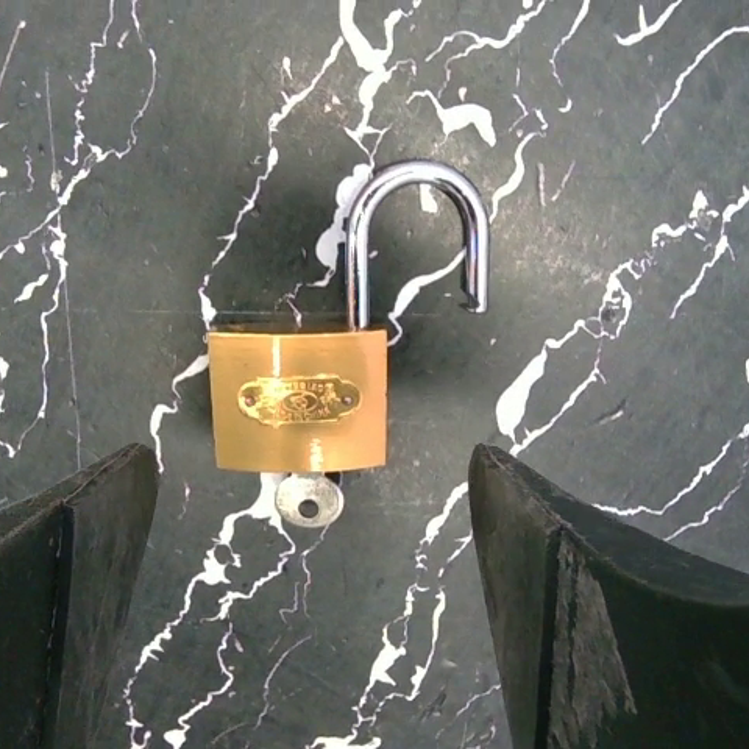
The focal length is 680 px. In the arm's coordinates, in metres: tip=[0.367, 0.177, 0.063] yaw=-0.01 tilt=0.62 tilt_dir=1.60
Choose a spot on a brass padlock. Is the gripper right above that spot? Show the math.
Brass padlock: pixel (298, 381)
Going straight down, the gripper lands at: (315, 416)
Error right in the image ≈ -0.004 m
Error up in the image ≈ 0.010 m
Image right, in the arm's axes = (cos(yaw), sin(yaw)) = (cos(-0.01), sin(-0.01)) = (1.000, -0.010)
Image up, in the arm's axes = (-sin(yaw), cos(yaw)) = (0.010, 1.000)
Move = error right × image right + error up × image up = -0.004 × (1.000, -0.010) + 0.010 × (0.010, 1.000) = (-0.004, 0.010) m
Goal = tip + move = (0.367, 0.177) + (-0.004, 0.010) = (0.363, 0.187) m
Distance to move = √((-0.004)² + 0.010²) = 0.011 m
Lined up (within 0.02 m)? 0.011 < 0.02, so yes
